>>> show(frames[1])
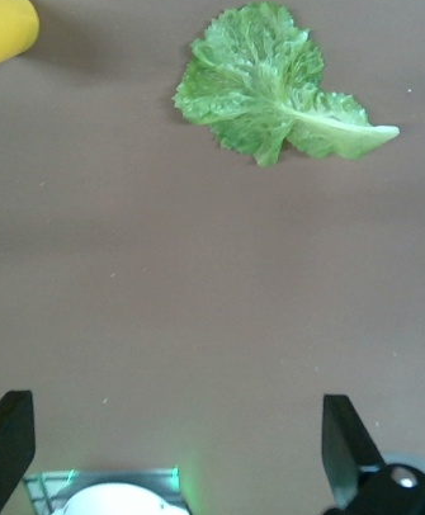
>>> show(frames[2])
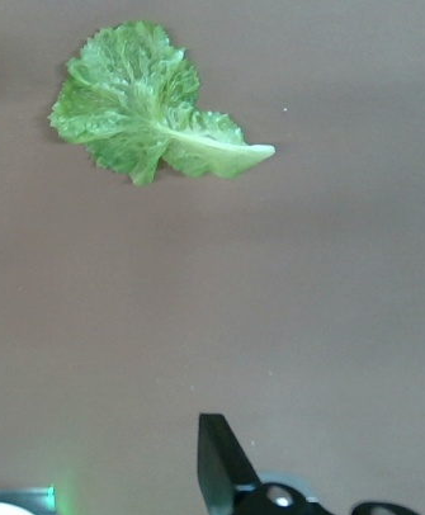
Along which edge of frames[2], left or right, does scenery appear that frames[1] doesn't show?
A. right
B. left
A.
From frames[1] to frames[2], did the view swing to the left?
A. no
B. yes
A.
